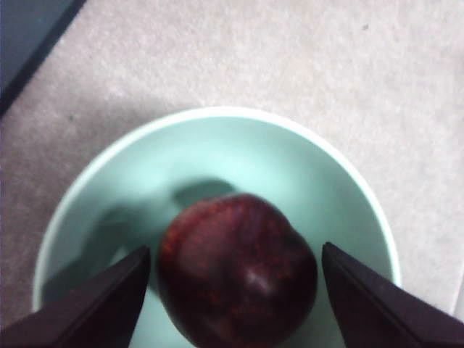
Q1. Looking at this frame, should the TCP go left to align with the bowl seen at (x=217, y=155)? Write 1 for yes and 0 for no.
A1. 1

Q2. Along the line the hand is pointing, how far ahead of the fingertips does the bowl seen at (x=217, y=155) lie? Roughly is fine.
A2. About 4 cm along the axis.

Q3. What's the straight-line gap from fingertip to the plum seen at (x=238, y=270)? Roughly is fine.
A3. The fingertips are 2 cm from the plum seen at (x=238, y=270).

